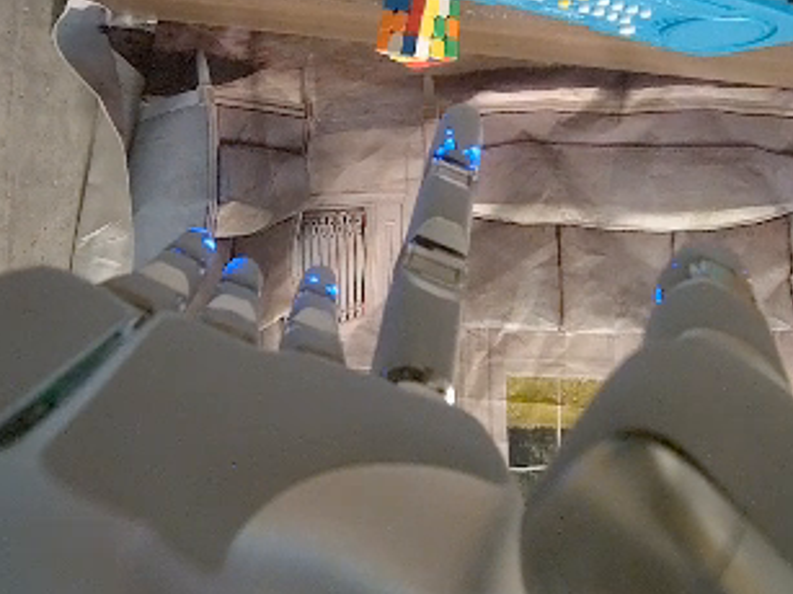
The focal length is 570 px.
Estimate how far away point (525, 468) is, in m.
0.851
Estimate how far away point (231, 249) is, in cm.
95.7
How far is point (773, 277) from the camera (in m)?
0.867
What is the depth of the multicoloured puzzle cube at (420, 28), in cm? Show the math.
Physical size ≈ 7.4 cm
Edges: (381, 28), (458, 28)
Apparent size = 458 − 381 = 77 px
Depth = focal length × physical size ÷ apparent size = 570 × 7.4 ÷ 77 = 54.8 cm
